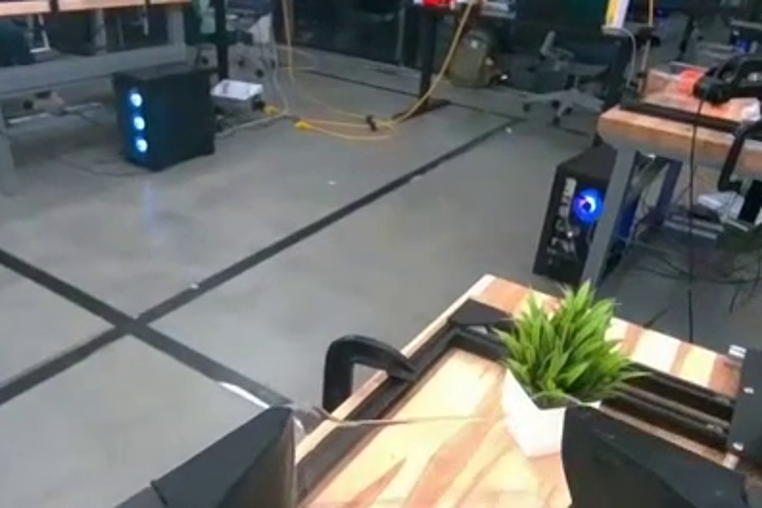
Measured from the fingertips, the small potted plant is 44.9 cm away.
